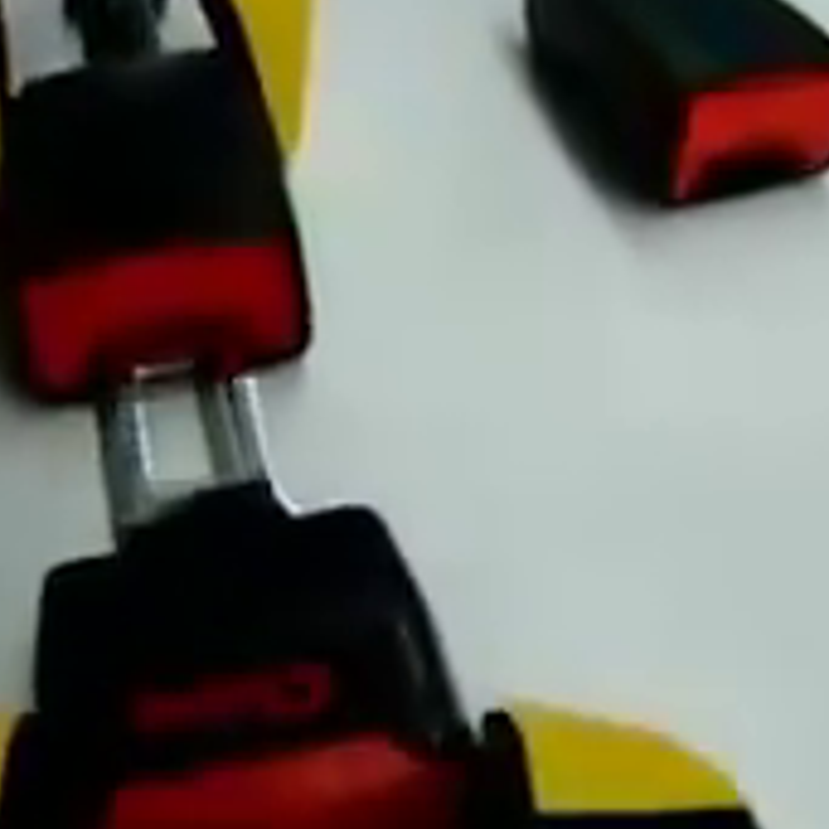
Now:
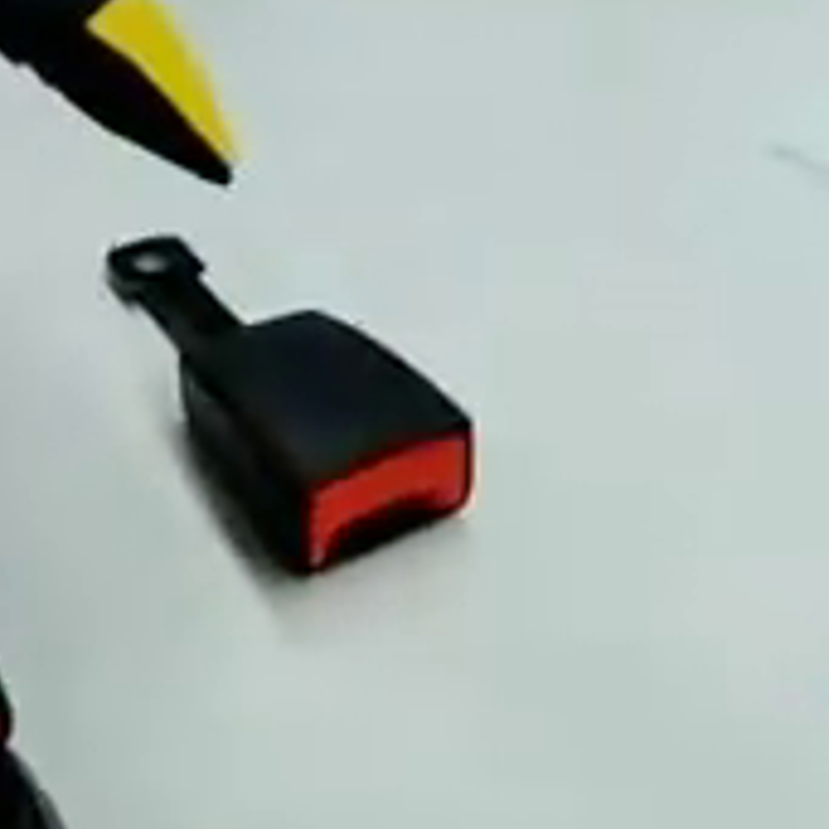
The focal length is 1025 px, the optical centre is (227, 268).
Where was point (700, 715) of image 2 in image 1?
out of view
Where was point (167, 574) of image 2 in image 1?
[506, 185]
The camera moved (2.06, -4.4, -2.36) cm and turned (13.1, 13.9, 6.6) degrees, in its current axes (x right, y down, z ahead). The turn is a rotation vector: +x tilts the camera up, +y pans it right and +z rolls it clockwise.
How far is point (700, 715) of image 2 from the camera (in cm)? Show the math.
In image 1: out of view, so can't triangulate
Depth: about 18.5 cm
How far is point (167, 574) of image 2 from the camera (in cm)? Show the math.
In image 1: (506, 185)
Lens distortion: too large to triangulate
Depth: about 22.9 cm
